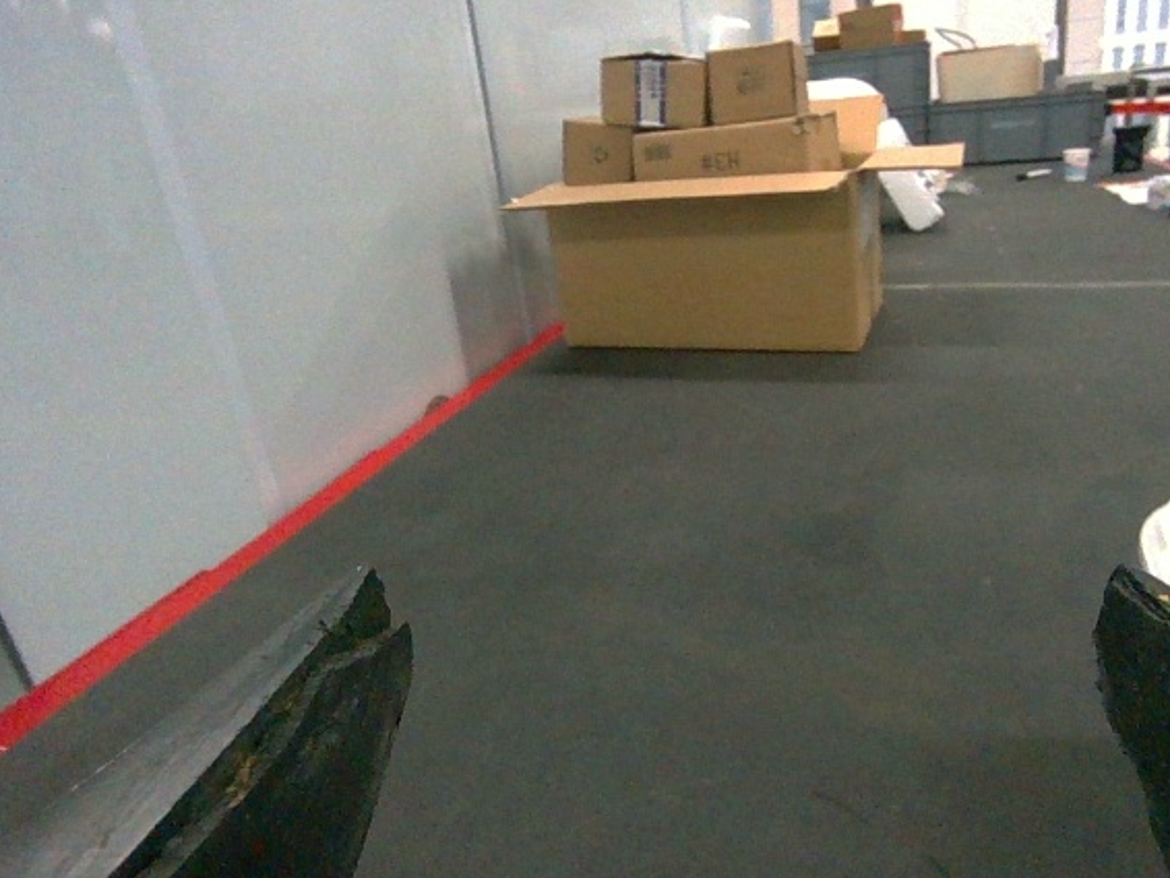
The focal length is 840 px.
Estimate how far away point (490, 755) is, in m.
0.525
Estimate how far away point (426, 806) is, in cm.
49.0
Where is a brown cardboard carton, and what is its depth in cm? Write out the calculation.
Pixel: (755, 83)
Opposite edges: (710, 88), (806, 76)
Apparent size = sqrt((806 - 710)^2 + (88 - 76)^2) = 97 px
Real size: about 13.5 cm
Depth = focal length * real size / apparent size = 840 * 13.5 / 97 = 116.9 cm
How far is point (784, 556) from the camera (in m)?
0.705
